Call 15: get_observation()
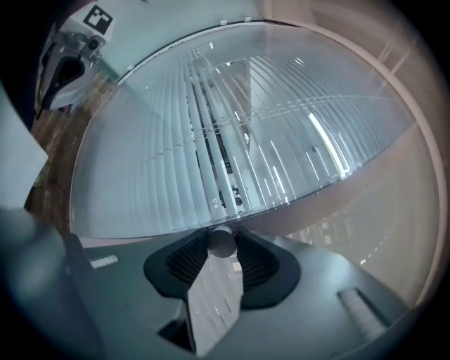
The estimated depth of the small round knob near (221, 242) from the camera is 4.2 inches.
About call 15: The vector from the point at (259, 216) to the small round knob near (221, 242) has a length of 2.0 inches.
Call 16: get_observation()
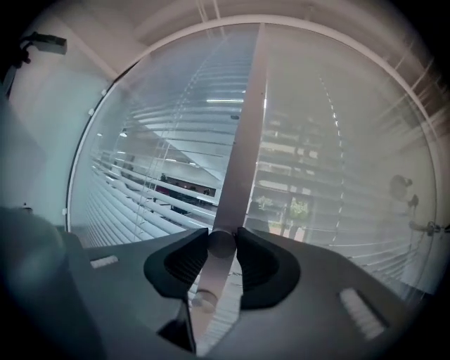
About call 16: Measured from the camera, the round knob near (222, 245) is 3.8 inches away.
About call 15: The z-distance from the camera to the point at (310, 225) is 3.6 inches.
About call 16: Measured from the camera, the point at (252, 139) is 4.7 inches away.
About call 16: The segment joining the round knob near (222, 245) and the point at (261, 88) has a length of 8.3 inches.
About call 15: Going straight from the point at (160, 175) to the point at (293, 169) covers 7.5 inches.
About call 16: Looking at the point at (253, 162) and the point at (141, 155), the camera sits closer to the point at (253, 162).
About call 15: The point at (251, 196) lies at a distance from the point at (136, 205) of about 7.4 inches.
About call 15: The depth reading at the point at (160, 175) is 6.2 inches.
